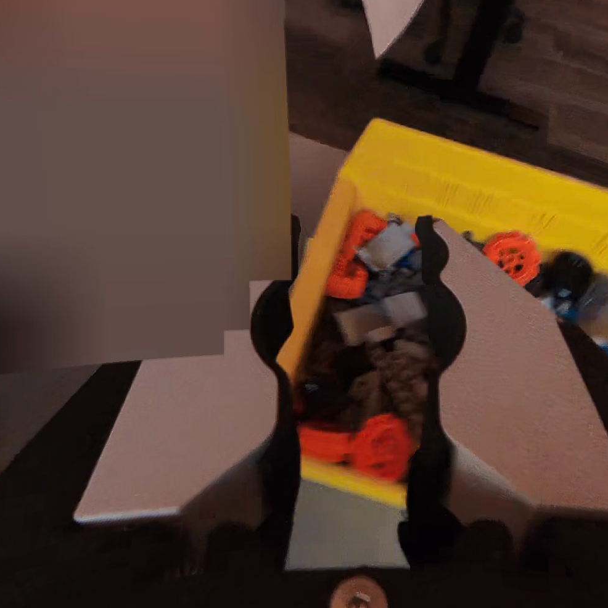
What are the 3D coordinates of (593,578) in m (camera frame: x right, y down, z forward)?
(0.033, 0.031, 0.055)

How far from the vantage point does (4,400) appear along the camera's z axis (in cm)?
31.6

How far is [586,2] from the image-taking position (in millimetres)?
1914

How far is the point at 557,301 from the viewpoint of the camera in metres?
0.335

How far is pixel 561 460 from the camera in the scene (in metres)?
0.067

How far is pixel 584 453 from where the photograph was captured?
67 millimetres

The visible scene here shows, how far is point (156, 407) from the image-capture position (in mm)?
83

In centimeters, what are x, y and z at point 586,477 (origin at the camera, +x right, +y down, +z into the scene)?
(3.8, 2.3, 6.4)

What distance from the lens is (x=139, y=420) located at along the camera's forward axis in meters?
0.081

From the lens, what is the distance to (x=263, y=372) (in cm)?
8.6

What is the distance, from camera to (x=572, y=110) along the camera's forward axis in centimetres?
157.3
